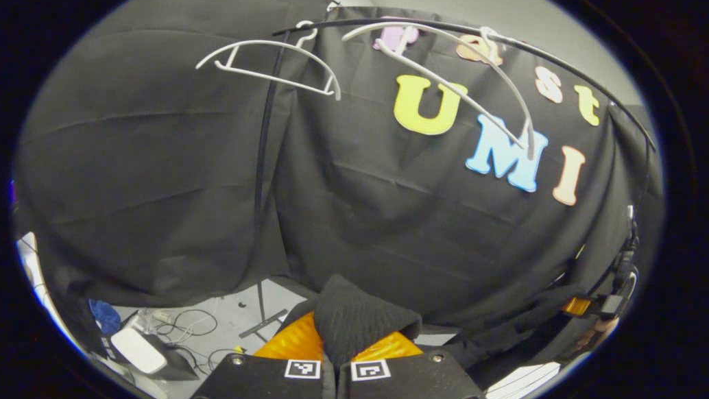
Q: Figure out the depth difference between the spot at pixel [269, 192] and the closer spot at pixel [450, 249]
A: The spot at pixel [269, 192] sits 0.260 m further back.
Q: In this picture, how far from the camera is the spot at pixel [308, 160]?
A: 1.111 m.
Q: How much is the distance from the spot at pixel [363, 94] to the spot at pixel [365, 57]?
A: Just about 0.306 m.
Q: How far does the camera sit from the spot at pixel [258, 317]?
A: That's 0.878 m.
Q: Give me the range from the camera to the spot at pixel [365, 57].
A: Roughly 1.011 m from the viewpoint.
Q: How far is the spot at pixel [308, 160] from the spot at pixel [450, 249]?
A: Close to 0.851 m.
